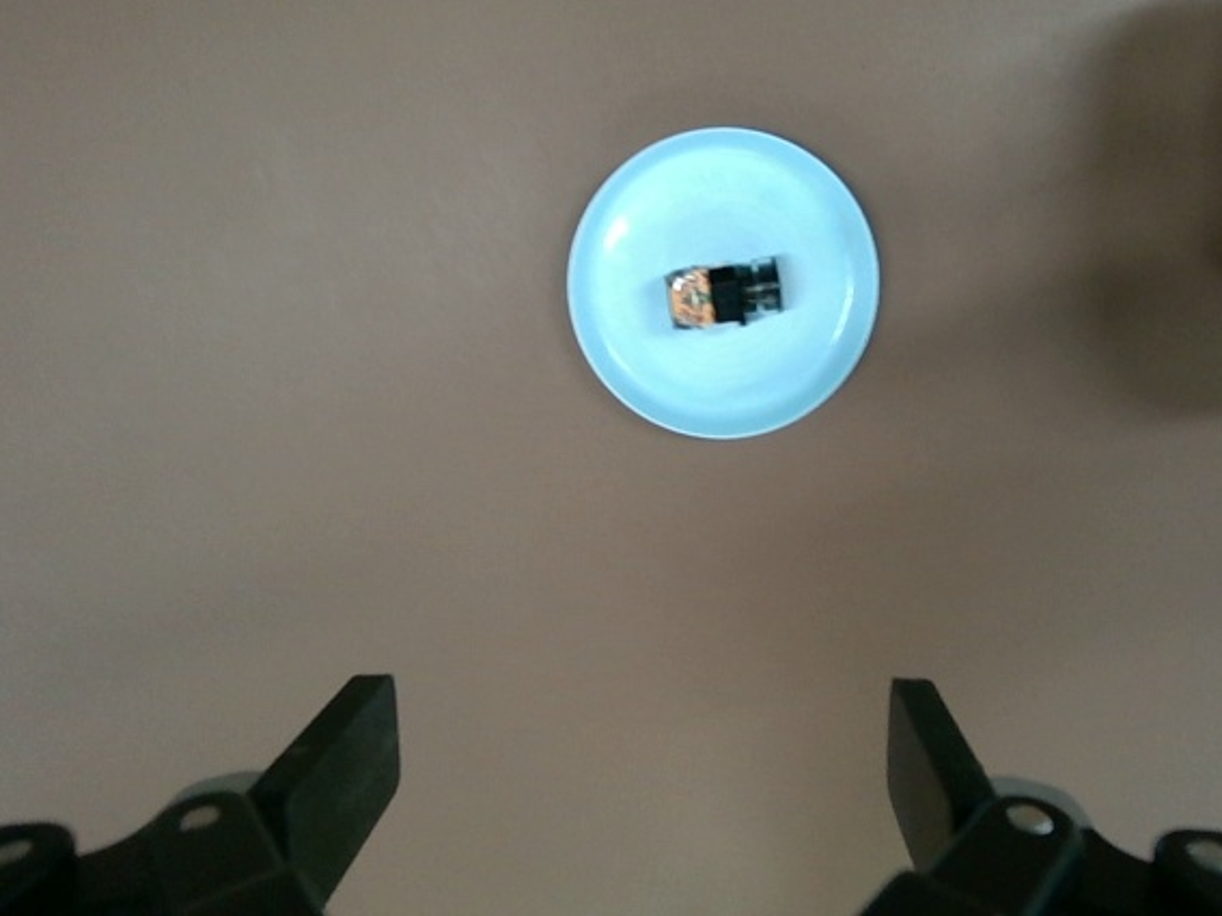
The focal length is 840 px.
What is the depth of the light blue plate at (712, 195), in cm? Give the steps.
Real size ~ 18.5 cm
Opposite edges: (614, 392), (832, 174)
Size in the image = sqrt((832 - 614)**2 + (392 - 174)**2) = 308 px
Distance from the camera = focal length * real size / size in the image = 840 * 18.5 / 308 = 50.5 cm
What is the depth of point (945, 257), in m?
0.517
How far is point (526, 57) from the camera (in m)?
0.490
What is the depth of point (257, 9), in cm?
48.3
